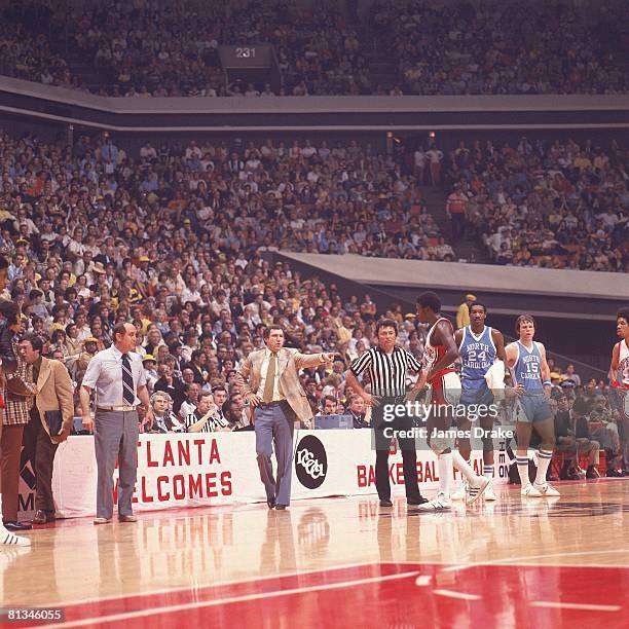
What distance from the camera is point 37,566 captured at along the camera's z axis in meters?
7.62

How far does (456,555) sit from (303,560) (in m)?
1.06

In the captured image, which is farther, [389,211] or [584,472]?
[389,211]

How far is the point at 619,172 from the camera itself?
109ft

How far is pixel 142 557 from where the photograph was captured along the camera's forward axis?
8.04 m

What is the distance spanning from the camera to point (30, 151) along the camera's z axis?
25609mm

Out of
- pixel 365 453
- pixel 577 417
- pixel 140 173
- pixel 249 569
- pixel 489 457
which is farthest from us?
pixel 140 173

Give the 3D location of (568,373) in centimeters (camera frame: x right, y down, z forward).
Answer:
(625, 145, 2673)

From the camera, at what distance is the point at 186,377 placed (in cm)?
1736

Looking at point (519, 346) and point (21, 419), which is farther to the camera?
point (519, 346)

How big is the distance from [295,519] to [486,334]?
3272 mm

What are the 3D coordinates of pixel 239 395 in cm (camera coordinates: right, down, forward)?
(-109, 118, 1591)

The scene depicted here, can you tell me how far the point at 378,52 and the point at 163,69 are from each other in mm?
7123

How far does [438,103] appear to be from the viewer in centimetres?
3419

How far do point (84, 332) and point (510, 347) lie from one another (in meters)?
7.87

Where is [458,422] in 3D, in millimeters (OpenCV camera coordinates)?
(1594, 1197, 12008)

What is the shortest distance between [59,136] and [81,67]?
2699mm

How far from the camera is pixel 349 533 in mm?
9422

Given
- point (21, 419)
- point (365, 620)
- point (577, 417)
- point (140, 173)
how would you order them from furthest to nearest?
point (140, 173), point (577, 417), point (21, 419), point (365, 620)

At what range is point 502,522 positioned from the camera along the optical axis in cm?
1002

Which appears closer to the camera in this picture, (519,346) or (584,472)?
(519,346)

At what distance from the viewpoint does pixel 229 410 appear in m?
15.8

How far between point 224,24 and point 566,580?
30485mm
